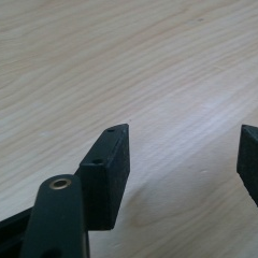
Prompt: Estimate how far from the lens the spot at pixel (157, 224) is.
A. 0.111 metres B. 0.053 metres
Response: A

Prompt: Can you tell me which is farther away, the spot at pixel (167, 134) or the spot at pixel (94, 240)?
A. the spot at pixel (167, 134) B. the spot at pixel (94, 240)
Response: A

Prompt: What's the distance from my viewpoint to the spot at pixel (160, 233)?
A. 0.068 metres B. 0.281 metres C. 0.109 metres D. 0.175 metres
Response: C

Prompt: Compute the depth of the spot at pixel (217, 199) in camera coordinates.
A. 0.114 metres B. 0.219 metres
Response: A

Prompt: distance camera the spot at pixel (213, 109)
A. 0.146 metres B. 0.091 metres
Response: A

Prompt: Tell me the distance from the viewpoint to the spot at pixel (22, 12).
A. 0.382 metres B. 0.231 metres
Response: B

